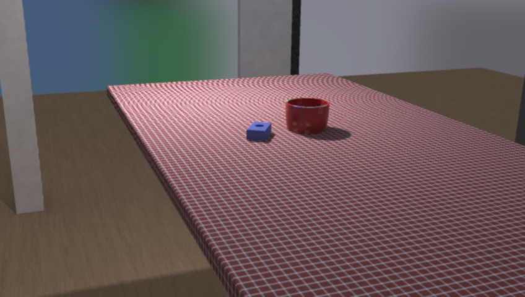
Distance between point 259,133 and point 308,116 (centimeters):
10.7
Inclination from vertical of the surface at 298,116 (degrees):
2
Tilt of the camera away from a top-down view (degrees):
73
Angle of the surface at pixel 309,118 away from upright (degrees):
3
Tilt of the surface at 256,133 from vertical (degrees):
1
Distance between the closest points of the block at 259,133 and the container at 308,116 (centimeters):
3.6
